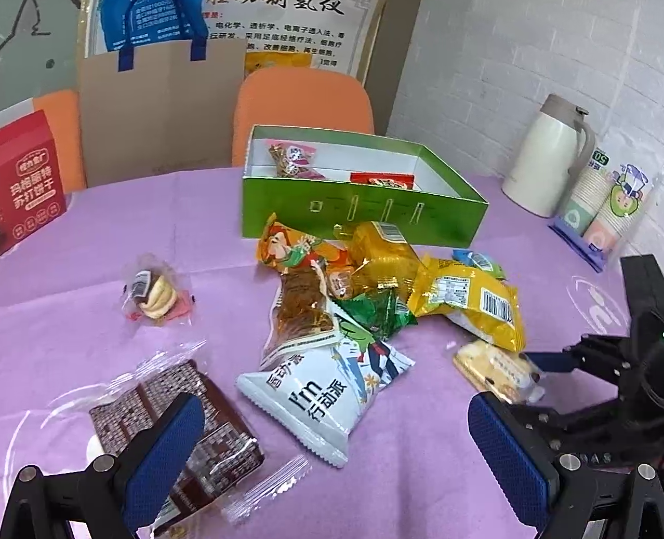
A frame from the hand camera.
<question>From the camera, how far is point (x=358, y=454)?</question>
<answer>0.172m</answer>
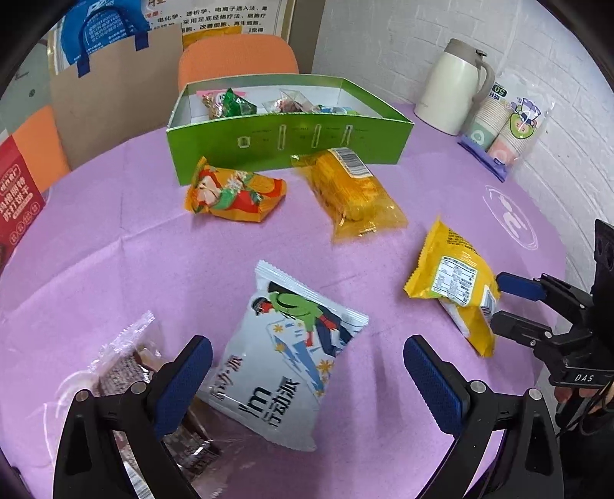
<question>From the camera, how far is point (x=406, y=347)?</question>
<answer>0.107m</answer>
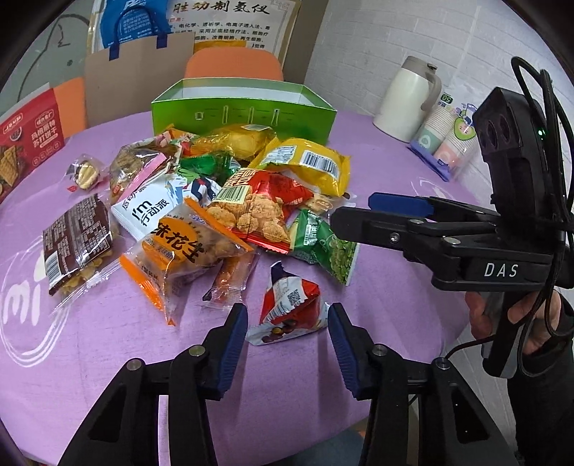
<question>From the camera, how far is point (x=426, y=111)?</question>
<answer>0.401m</answer>
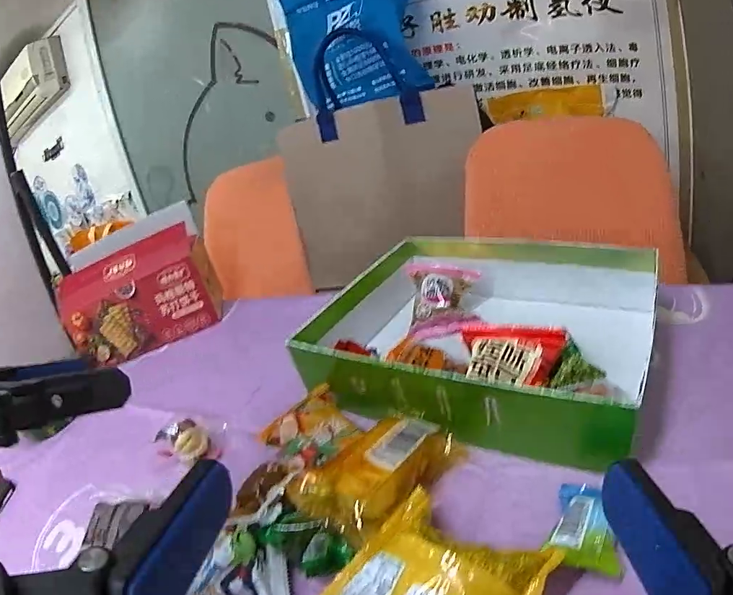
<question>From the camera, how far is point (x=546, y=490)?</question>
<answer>0.250m</answer>
